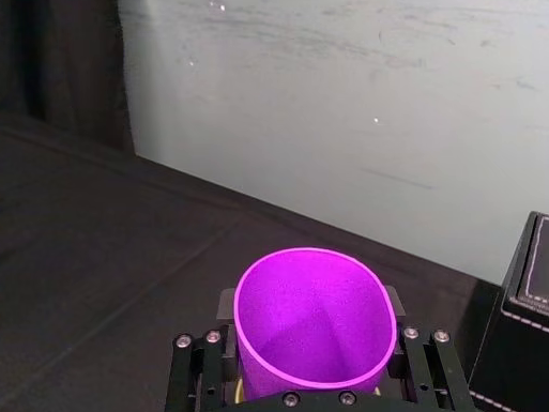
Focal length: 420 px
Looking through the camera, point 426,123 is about 0.625 meters away.
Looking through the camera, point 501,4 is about 0.512 meters away.
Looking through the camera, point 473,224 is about 0.647 meters away.
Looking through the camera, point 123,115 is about 0.865 meters away.
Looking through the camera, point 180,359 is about 0.151 meters away.
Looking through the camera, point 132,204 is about 0.498 meters away.
